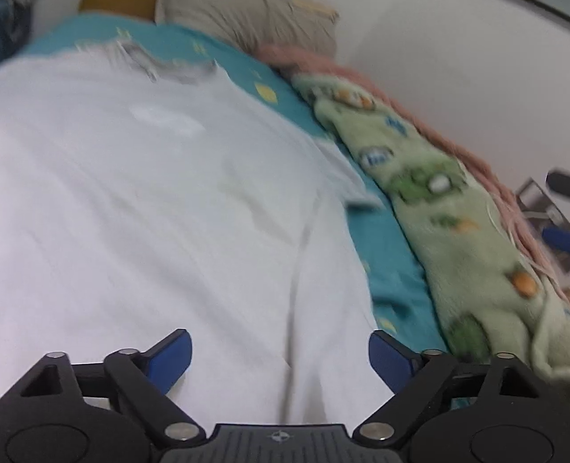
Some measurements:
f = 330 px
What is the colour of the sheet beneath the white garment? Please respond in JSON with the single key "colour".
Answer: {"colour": "teal"}
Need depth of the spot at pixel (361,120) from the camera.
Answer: approximately 71.5 cm
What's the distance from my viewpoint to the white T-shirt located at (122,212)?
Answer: approximately 22.0 cm
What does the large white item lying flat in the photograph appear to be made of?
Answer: Soft woven or knitted fabric
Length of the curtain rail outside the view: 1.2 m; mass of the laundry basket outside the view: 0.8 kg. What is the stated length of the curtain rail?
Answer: The stated length of the curtain rail is 1.2 m.
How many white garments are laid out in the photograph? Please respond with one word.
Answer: One
